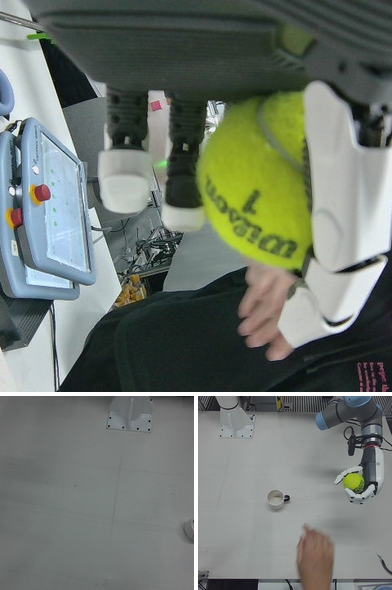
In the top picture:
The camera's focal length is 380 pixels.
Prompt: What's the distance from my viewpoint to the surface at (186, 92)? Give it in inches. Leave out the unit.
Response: 4.2

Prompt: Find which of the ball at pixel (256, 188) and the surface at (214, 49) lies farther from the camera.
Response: ball at pixel (256, 188)

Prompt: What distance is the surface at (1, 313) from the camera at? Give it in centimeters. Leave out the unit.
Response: 59.4

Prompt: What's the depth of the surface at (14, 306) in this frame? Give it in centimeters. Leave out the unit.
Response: 61.0

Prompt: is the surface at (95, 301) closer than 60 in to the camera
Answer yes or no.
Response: Yes.

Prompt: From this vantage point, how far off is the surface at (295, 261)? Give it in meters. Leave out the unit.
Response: 0.111

